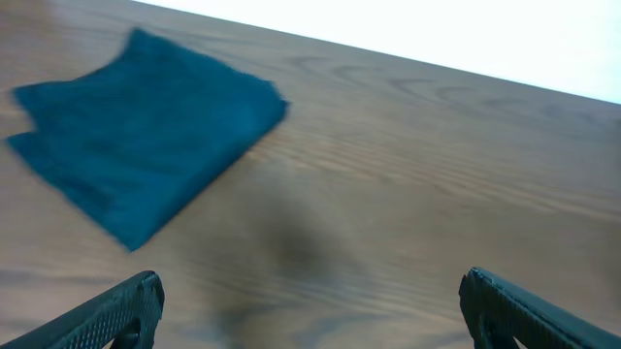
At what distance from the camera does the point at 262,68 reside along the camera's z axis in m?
0.565

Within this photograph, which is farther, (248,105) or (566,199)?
(566,199)

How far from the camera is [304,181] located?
429 mm

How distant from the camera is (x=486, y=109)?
0.607 meters

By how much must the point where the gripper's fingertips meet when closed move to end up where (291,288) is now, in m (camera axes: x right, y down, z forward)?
(-0.022, 0.088, 0.243)

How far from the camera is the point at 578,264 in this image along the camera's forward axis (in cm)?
42.3

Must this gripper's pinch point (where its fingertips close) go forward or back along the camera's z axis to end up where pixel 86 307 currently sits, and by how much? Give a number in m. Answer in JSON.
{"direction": "back", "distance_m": 0.027}

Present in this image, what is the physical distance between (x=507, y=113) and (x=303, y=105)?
0.406 meters

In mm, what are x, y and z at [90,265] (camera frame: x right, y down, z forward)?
(-226, 91, 317)

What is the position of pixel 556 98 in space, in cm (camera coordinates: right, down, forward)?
(52.9, -16.8, 67.7)

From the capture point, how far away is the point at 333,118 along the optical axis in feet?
1.691

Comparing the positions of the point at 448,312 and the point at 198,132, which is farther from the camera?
the point at 198,132

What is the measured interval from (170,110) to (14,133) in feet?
0.636

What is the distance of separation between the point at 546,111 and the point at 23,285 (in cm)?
86.1

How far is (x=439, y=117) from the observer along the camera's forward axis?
565 millimetres

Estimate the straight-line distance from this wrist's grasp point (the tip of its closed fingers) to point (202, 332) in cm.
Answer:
25.7

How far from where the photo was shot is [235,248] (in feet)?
1.162

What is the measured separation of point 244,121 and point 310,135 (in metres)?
0.109

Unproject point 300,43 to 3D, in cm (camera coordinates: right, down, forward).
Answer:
(-2.6, -26.8, 63.6)

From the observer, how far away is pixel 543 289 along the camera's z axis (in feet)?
1.279

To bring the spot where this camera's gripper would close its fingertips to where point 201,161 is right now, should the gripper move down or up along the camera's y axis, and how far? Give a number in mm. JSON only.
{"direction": "up", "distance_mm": 50}

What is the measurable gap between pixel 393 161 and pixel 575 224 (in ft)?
0.939

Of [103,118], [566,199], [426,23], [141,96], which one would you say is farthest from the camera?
[426,23]

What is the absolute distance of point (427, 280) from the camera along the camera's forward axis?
370 millimetres

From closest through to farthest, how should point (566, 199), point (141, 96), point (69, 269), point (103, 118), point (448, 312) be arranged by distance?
point (69, 269), point (448, 312), point (103, 118), point (141, 96), point (566, 199)

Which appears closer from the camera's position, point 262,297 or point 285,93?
point 262,297

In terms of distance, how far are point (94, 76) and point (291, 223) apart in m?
0.356
